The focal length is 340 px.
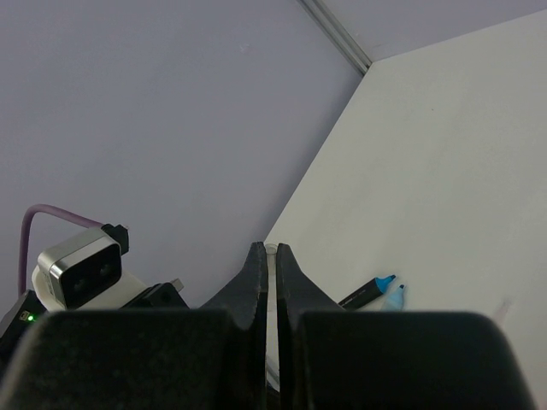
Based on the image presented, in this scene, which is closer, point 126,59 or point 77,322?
point 77,322

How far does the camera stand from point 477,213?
1.398 ft

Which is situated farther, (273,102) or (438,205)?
(273,102)

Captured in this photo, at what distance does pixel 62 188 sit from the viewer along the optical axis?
0.60 meters

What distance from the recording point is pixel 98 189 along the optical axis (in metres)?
0.63

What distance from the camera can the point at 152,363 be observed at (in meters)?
0.03

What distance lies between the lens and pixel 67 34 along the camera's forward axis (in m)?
0.57

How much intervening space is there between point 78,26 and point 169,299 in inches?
22.54

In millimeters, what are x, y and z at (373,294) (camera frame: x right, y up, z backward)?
(133, -119, -463)

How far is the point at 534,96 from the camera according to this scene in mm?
460

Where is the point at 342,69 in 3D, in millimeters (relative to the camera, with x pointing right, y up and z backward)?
(166, 353, -846)

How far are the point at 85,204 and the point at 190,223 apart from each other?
0.20m

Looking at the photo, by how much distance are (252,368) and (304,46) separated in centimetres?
83.9

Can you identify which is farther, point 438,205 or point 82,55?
point 82,55

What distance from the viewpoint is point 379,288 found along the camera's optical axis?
1.504 ft

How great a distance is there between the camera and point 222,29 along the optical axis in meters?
0.69

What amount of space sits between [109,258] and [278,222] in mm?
564
